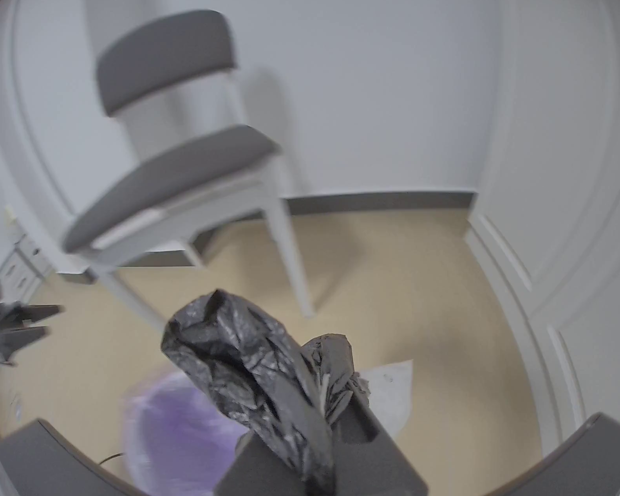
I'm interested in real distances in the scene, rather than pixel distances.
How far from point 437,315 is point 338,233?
0.450m

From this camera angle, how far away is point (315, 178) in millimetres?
792

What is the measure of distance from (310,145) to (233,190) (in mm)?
530

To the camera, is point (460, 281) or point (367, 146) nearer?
point (460, 281)

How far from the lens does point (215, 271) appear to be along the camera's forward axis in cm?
72.2

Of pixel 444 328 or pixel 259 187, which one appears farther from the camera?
pixel 444 328

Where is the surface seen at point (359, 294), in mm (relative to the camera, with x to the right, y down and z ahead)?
(144, 133, 566)

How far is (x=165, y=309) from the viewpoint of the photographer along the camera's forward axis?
0.619 metres

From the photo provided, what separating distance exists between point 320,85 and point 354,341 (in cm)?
76.7

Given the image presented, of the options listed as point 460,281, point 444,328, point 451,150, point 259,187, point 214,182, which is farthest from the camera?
point 451,150

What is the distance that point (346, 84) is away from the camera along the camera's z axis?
0.549m

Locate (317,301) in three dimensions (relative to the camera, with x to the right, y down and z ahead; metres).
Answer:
(0.020, 0.153, 0.571)

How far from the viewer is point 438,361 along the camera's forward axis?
38.3 cm

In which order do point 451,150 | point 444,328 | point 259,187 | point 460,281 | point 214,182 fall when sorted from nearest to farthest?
point 214,182 → point 259,187 → point 444,328 → point 460,281 → point 451,150

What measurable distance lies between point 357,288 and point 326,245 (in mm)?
218

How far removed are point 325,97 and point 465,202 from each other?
737 millimetres

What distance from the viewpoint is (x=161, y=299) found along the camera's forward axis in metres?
0.657

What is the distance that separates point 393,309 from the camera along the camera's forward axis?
511mm

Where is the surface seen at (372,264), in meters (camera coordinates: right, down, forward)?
(0.203, 0.052, 0.641)

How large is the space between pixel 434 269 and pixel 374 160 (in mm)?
448

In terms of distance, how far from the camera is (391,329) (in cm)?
47.0

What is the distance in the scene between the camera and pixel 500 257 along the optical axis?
0.434 m

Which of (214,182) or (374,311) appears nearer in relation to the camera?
(214,182)
